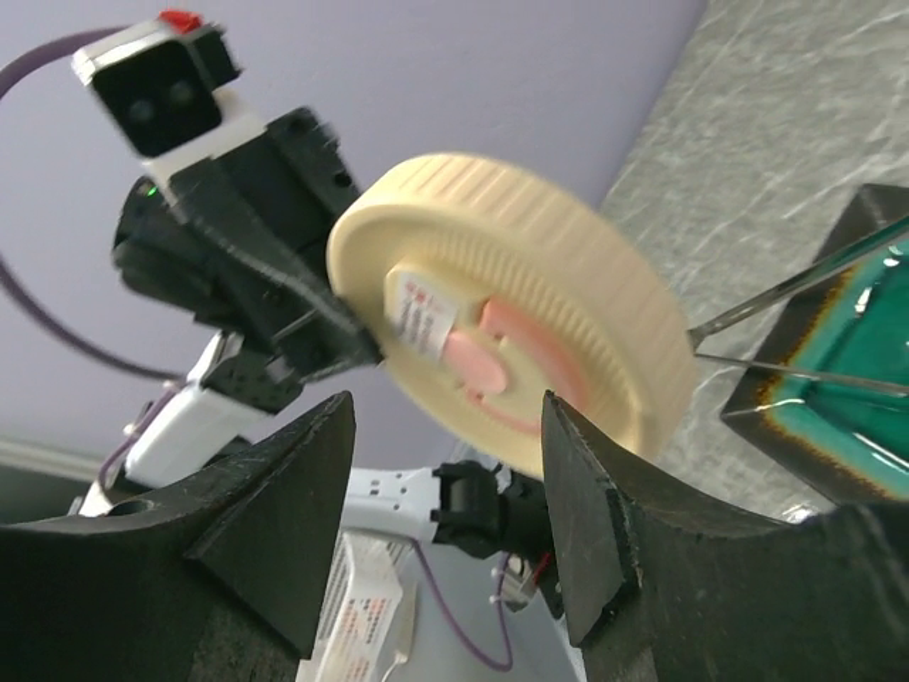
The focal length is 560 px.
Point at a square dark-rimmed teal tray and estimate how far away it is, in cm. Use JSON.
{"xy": [841, 436], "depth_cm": 37.7}
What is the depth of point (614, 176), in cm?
81.1
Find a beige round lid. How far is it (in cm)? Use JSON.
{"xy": [497, 291], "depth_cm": 14.5}
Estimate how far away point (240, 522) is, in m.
0.07
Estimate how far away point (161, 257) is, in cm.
29.5
